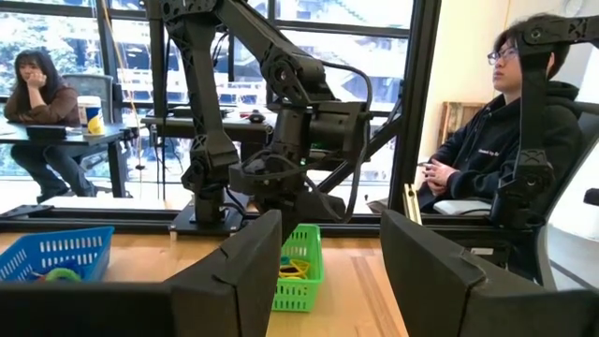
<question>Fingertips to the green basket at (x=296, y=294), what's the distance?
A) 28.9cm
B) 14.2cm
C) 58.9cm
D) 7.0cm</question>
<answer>A) 28.9cm</answer>
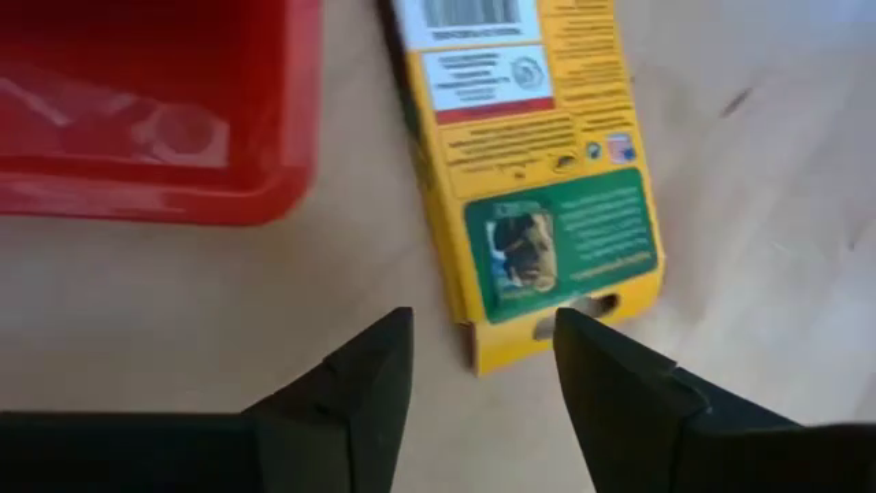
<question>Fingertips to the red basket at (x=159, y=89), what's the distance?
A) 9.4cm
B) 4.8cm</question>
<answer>A) 9.4cm</answer>
